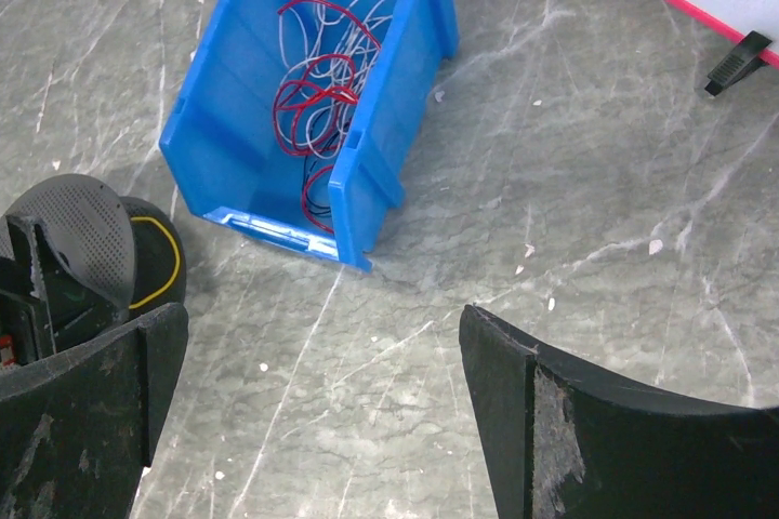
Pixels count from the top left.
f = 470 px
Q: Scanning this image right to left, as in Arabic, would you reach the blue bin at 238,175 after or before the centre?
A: After.
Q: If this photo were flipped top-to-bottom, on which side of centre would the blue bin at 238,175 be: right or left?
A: Left.
